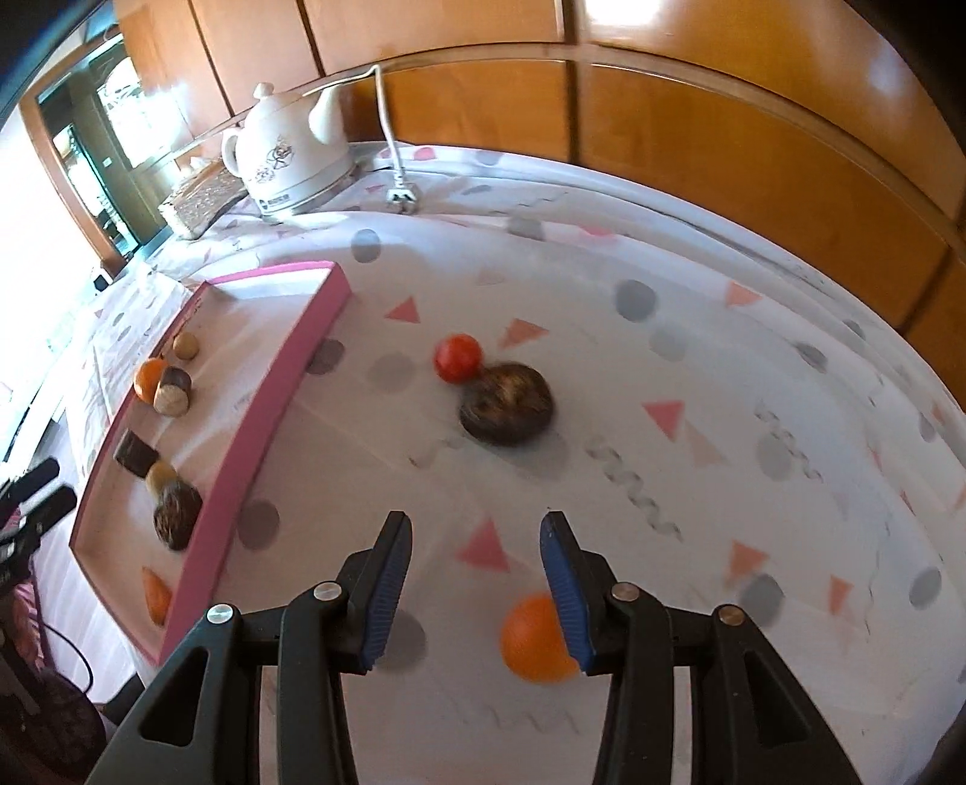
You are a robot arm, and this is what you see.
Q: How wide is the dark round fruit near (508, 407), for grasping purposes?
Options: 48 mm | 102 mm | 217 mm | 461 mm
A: 48 mm
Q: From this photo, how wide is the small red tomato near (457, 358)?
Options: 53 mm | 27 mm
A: 27 mm
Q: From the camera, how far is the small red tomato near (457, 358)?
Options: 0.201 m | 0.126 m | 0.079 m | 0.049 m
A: 0.201 m
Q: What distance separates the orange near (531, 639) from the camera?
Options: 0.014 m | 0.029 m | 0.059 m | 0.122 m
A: 0.122 m
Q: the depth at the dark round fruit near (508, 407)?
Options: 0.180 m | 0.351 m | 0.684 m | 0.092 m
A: 0.180 m
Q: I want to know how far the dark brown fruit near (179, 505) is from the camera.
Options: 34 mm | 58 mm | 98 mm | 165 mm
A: 165 mm
